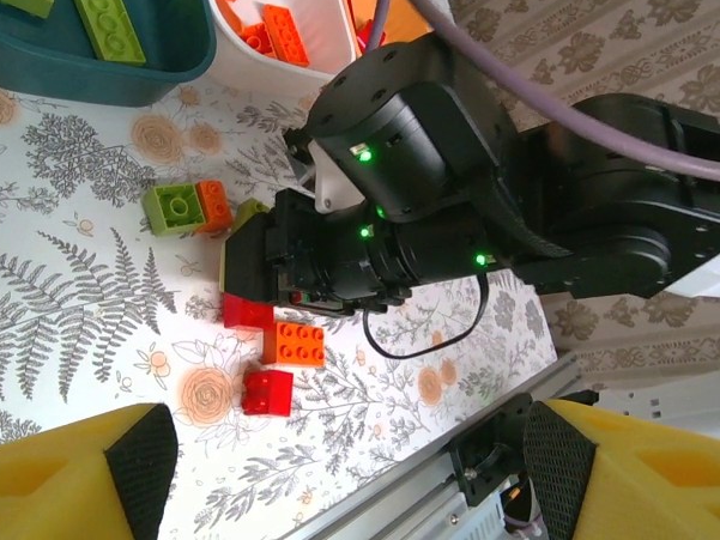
If you extend the line from the green lego at pixel <101, 7> through the orange brick at pixel <292, 343> beyond the orange brick at pixel <292, 343>, does it keep heading left or right horizontally?
a. right
b. left
a
After a left-right mirror of this image, would the green lego at pixel <101, 7> sit in the left or right half?
a. left
b. right
b
Would you agree or disagree that, from the camera's view, the orange brick at pixel <292, 343> is not on the gripper's right?
a. agree
b. disagree
a
